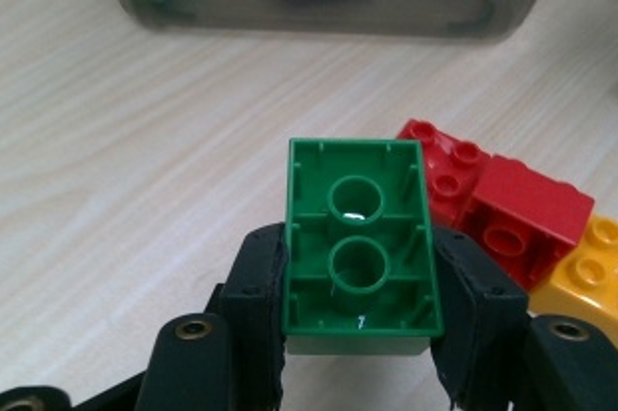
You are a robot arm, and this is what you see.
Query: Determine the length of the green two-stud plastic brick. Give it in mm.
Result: about 52 millimetres
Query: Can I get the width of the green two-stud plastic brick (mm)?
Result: about 31 millimetres
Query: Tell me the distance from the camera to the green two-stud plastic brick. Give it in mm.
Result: about 91 millimetres
